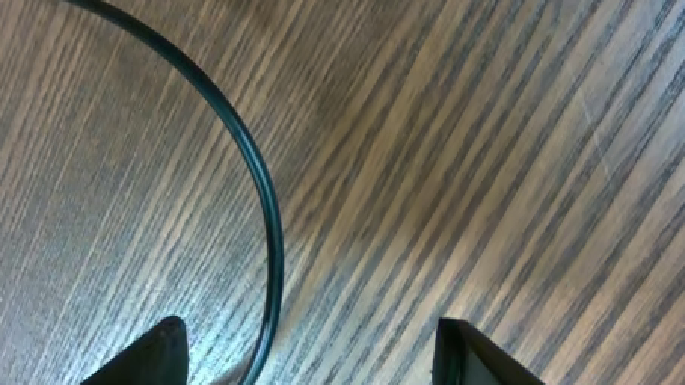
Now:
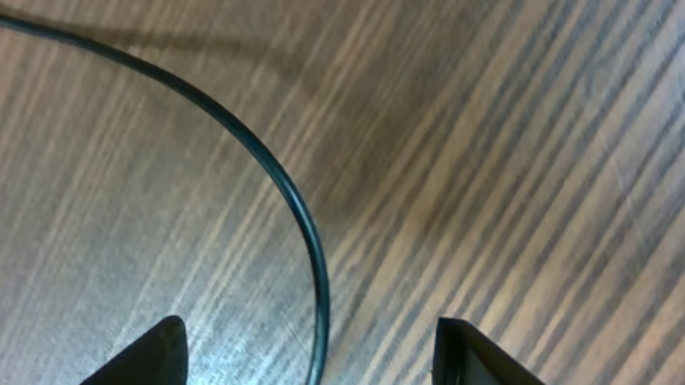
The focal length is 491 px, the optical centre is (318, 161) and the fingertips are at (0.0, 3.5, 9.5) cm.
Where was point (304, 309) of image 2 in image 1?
[262, 259]
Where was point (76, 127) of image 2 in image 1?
[12, 70]
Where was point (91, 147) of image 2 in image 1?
[30, 91]
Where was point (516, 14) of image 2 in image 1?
out of view
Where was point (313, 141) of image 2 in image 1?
[266, 78]
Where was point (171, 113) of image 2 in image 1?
[114, 52]
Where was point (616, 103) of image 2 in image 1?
[585, 32]
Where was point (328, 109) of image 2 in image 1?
[281, 43]
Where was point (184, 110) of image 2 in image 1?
[129, 48]
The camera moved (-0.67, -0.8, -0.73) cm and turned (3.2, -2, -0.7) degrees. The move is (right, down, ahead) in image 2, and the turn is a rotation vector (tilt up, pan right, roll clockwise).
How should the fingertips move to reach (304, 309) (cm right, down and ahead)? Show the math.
Same point in image 1: (262, 259)
Lens distortion: small
Without the rotation = (262, 259) rotated by (-3.2, 2, 0.7) degrees = (277, 287)
Shift in x = 277 - 304 = -27 px
Pixels from centre = 277 - 318 = -41 px
Depth = (focal length * move right - pixels from centre * move ahead) / shift = (491 * (-0.67) - (-41) * (-0.73)) / (-27) = (-328.97 - 29.93) / (-27) = -358.9 / (-27) = 13.3 cm
Right of the camera = (x - centre x) * depth / focal length = (304 - 318) * 13.3 / 491 = -0.4 cm
Down from the camera = (y - centre y) * depth / focal length = (309 - 161) * 13.3 / 491 = 4.0 cm
Offset = (right, down, depth) - fingertips = (-0.4, 4.0, 13.3) - (0.0, 3.5, 9.5) = (-0.4, 0.5, 3.8) cm
Between the fingers? no
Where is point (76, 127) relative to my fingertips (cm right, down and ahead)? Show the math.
Same point in image 1: (12, 70)
Lens distortion: small
Without the rotation = (12, 70) rotated by (-3.2, 2, 0.7) degrees = (39, 96)
Shift in x = 39 - 76 = -37 px
Pixels from centre = 39 - 318 = -279 px
Depth = (focal length * move right - pixels from centre * move ahead) / shift = (491 * (-0.67) - (-279) * (-0.73)) / (-37) = (-328.97 - 203.67) / (-37) = -532.64 / (-37) = 14.4 cm
Right of the camera = (x - centre x) * depth / focal length = (76 - 318) * 14.4 / 491 = -7.1 cm
Down from the camera = (y - centre y) * depth / focal length = (127 - 161) * 14.4 / 491 = -1.0 cm
Offset = (right, down, depth) - fingertips = (-7.1, -1.0, 14.4) - (0.0, 3.5, 9.5) = (-7.1, -4.5, 4.9) cm
Between the fingers? no
